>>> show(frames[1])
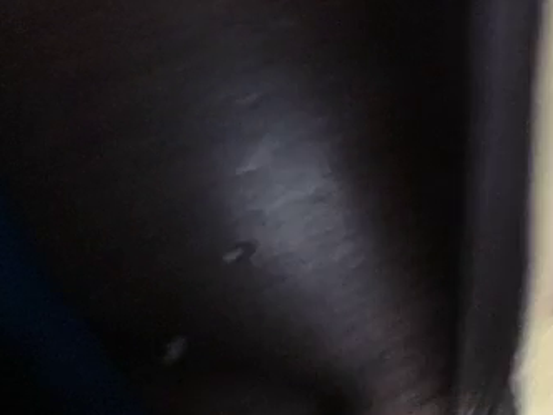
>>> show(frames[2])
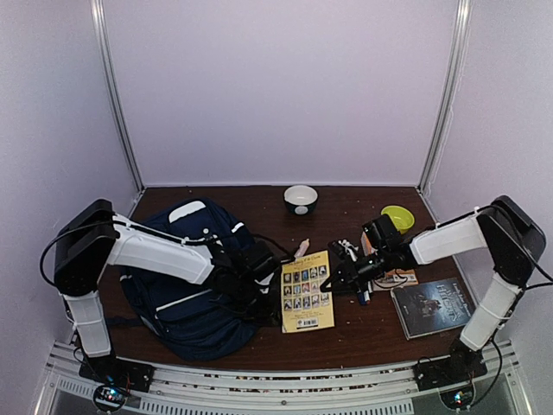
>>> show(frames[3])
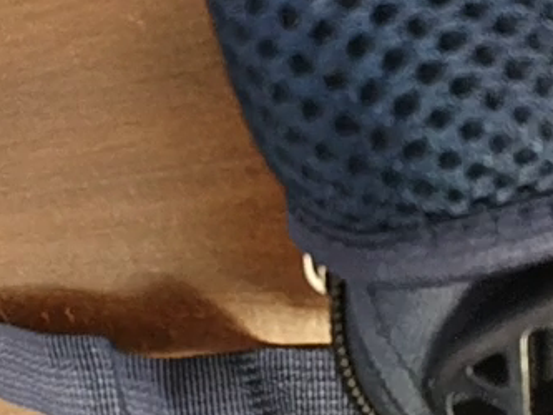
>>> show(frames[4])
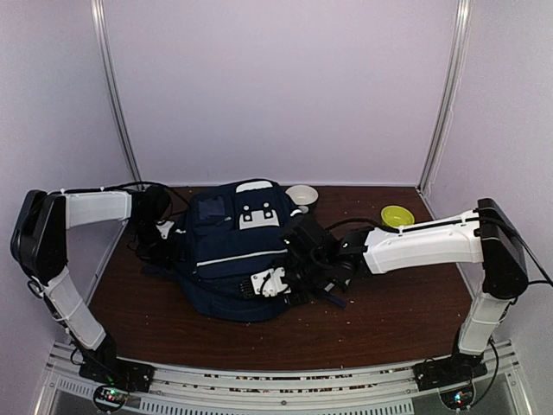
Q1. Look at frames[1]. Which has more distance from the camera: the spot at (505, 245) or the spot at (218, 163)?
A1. the spot at (505, 245)

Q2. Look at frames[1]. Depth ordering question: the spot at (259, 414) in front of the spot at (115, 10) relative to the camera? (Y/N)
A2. N

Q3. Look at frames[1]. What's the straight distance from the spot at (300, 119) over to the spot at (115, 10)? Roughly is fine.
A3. 0.03 m

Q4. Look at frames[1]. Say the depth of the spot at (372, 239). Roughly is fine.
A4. 0.09 m

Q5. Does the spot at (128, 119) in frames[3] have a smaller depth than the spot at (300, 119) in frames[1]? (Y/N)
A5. N

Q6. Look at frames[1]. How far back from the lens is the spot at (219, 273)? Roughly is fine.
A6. 0.08 m

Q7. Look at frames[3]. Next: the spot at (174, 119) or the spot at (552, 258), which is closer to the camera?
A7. the spot at (552, 258)

